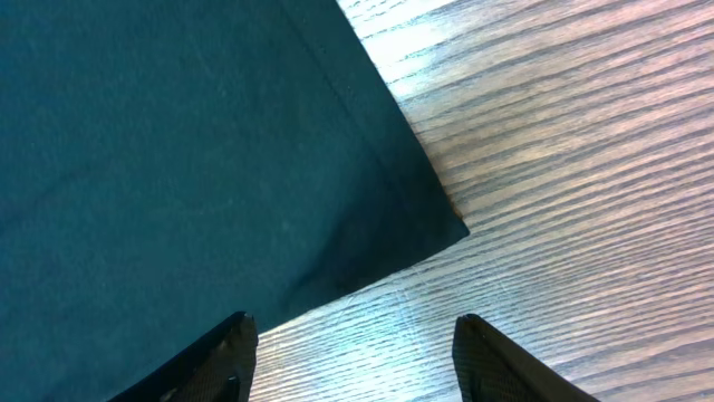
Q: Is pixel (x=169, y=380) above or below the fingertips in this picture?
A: Below.
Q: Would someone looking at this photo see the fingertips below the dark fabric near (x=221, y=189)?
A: Yes.
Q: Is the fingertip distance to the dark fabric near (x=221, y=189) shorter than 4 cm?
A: No.
